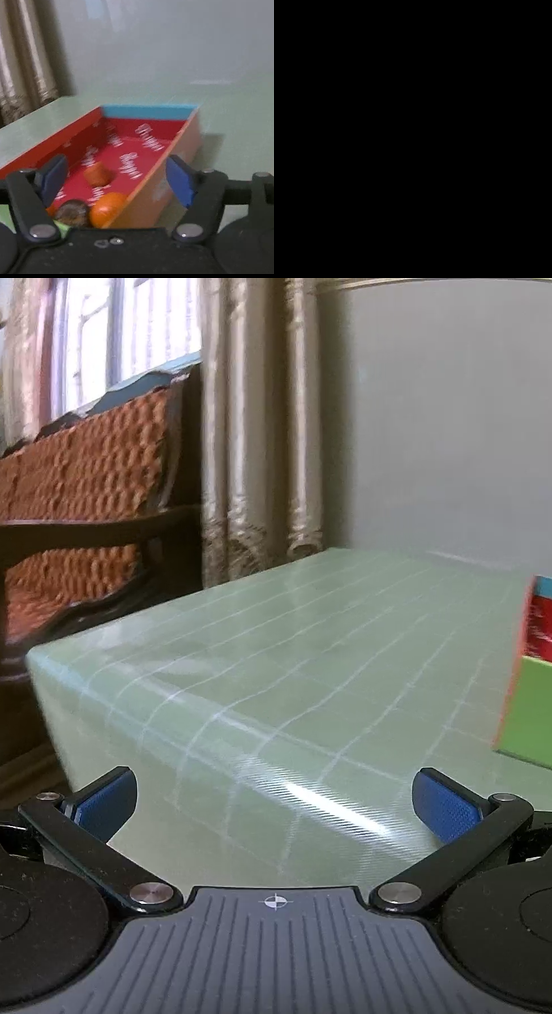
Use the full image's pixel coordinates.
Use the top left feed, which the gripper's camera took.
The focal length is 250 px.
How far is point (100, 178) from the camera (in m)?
0.287
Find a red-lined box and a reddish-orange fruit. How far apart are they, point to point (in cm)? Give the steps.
Red-lined box: pixel (149, 110), depth ≈ 36.0 cm
Reddish-orange fruit: pixel (97, 172), depth ≈ 28.9 cm
Offset across the image ≈ 10.0 cm
Depth offset = 36.0 − 28.9 = 7.1 cm
Distance = √(offset across the image² + depth offset²) = √(10.0² + 7.1²) = 12.3 cm
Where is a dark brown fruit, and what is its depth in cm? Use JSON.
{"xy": [73, 212], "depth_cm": 21.1}
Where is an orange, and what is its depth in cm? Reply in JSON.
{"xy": [107, 207], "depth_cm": 19.6}
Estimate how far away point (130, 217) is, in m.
0.173
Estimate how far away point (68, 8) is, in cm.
71.3
